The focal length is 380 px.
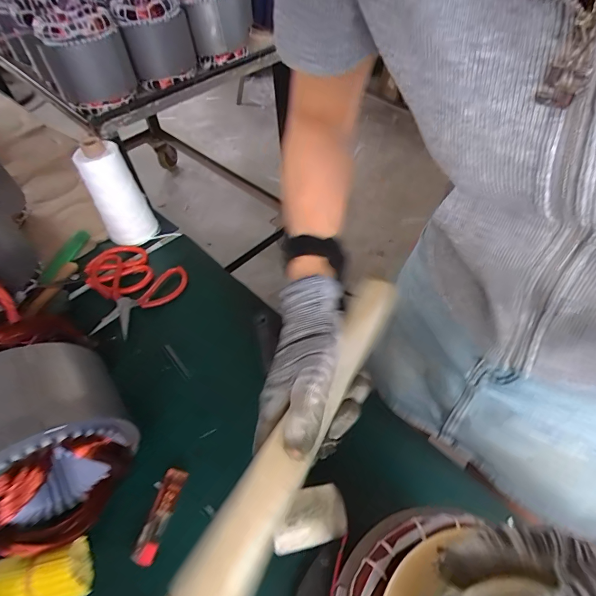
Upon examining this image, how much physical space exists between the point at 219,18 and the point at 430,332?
918 mm

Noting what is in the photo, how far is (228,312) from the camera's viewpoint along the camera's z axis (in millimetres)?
577

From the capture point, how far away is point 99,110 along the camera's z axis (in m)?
0.878

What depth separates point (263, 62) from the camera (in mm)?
994

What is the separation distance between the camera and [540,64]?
0.163 meters

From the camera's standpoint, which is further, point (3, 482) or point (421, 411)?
point (421, 411)

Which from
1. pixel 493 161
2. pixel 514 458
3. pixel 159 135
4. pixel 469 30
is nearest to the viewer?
pixel 469 30

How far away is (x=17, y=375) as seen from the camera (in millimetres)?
336

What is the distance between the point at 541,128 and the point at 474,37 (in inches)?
2.07

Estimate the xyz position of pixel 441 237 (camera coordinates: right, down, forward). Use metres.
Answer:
(0.148, -0.062, 0.388)

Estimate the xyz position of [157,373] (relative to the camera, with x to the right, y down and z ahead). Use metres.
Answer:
(-0.193, 0.104, 0.517)

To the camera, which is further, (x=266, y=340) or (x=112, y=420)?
(x=266, y=340)

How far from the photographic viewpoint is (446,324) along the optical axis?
402mm

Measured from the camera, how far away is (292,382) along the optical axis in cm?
26.9

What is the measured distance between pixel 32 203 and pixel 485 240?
2.516 feet

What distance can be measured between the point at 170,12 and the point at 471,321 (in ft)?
3.039

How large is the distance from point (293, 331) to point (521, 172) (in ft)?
0.601

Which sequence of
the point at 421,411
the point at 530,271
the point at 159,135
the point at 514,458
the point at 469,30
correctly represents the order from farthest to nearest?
the point at 159,135
the point at 421,411
the point at 514,458
the point at 530,271
the point at 469,30

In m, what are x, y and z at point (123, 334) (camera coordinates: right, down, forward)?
(-0.246, 0.051, 0.530)

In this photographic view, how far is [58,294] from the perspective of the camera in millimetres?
560

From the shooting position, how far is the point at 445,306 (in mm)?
397

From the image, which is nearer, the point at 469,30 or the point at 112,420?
the point at 469,30

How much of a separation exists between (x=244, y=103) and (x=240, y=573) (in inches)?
112.02
